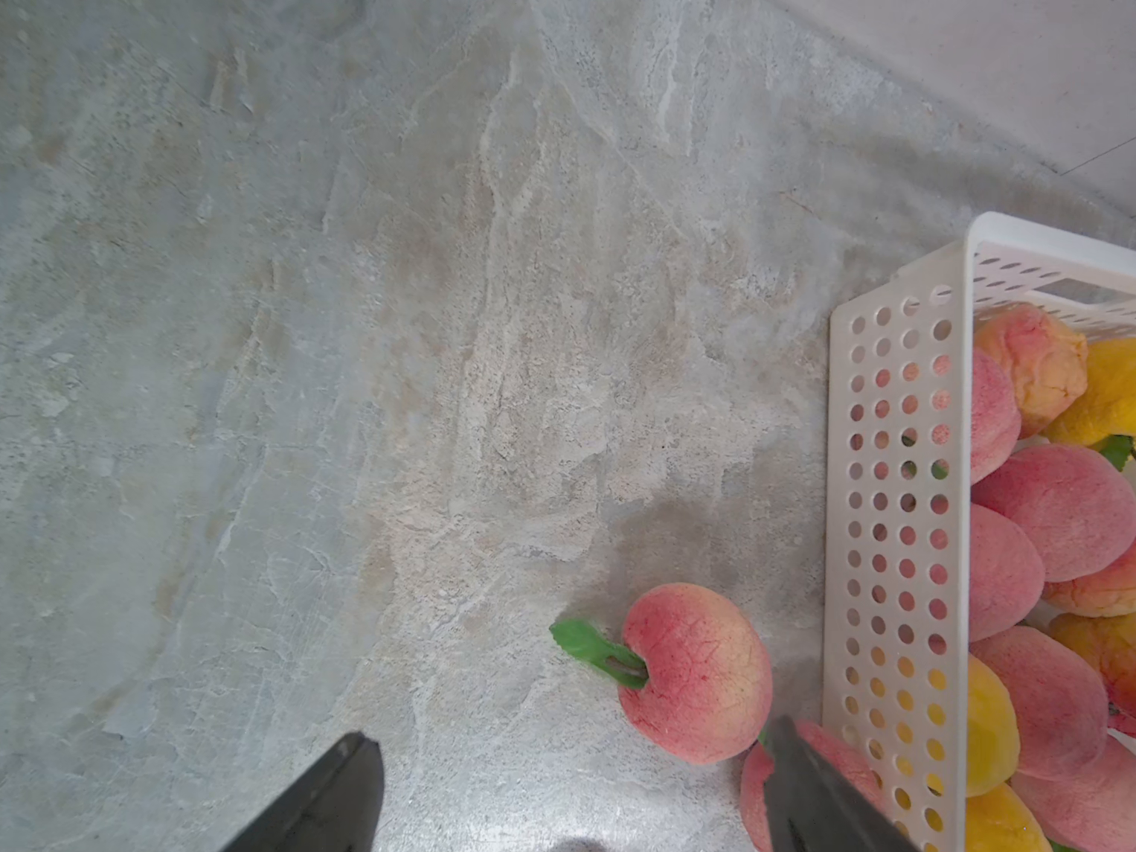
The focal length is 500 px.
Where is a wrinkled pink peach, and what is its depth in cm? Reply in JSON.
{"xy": [697, 708], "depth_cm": 18.7}
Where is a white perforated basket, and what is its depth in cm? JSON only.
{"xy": [901, 332], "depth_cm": 24.2}
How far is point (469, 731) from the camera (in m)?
0.221
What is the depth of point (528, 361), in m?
0.233
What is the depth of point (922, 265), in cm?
23.0
